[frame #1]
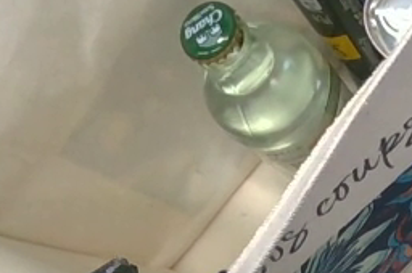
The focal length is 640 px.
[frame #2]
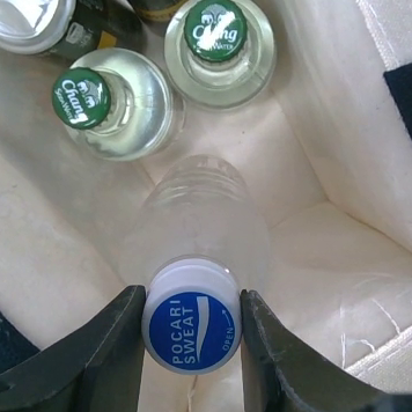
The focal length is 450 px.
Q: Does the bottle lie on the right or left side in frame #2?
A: left
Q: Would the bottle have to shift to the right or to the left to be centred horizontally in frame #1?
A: left
